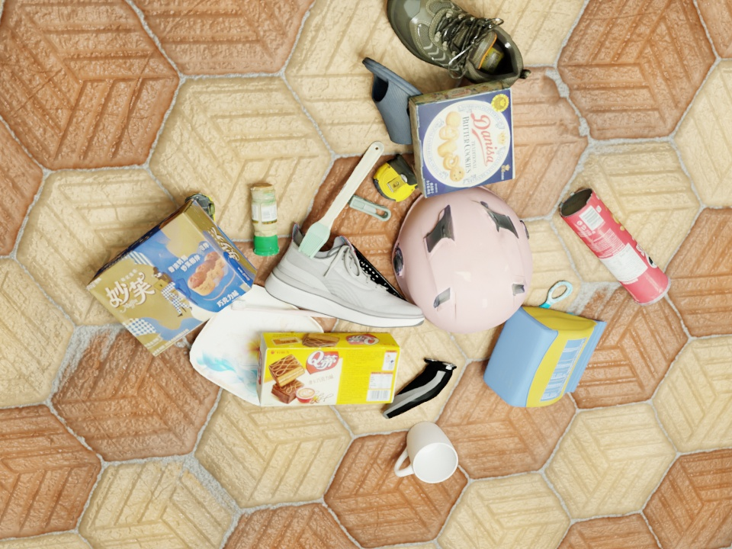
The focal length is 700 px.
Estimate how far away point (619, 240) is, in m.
1.171
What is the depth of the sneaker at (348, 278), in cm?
112.5
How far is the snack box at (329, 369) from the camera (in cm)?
117.5
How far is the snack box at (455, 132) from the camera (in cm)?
102.8
